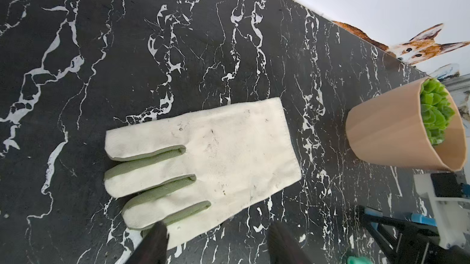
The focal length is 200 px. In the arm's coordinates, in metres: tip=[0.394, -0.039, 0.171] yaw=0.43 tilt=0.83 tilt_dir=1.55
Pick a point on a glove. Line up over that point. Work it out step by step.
Glove: at (203, 161)
Where the gripper would land: (163, 200)
Error right in the picture ≈ 0.047 m
Error up in the picture ≈ 0.041 m
Picture right, in the arm's axes = (cos(yaw), sin(yaw)) = (cos(0.43), sin(0.43)) = (0.909, 0.417)
Picture up, in the arm's axes = (-sin(yaw), cos(yaw)) = (-0.417, 0.909)
Move = error right × picture right + error up × picture up = 0.047 × (0.909, 0.417) + 0.041 × (-0.417, 0.909) = (0.026, 0.057) m
Target = tip + move = (0.394, -0.039) + (0.026, 0.057) = (0.420, 0.018) m
Distance to move = √(0.026² + 0.057²) = 0.063 m
Lined up already (within 0.02 m)? 0.063 ≥ 0.02, so no
